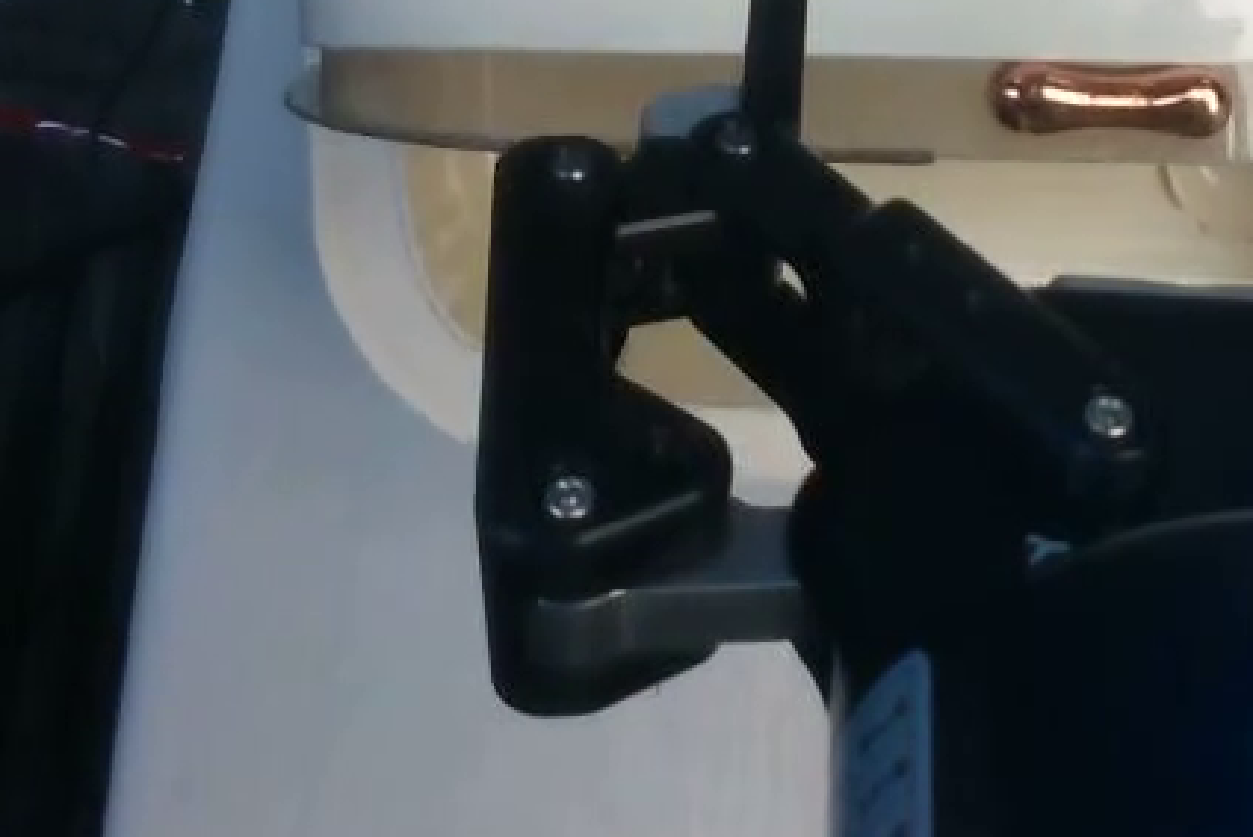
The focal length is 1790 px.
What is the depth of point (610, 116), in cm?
32.5
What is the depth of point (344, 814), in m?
0.653
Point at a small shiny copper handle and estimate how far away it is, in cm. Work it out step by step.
Position in the image: (1038, 96)
Endpoints: (991, 97), (1230, 103)
Span in the image = sqrt((1230 - 991)**2 + (103 - 97)**2) = 239 px
Real span ~ 4.3 cm
Depth = focal length * real span / span in the image = 1790 * 4.3 / 239 = 32.2 cm
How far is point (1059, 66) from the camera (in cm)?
32.4
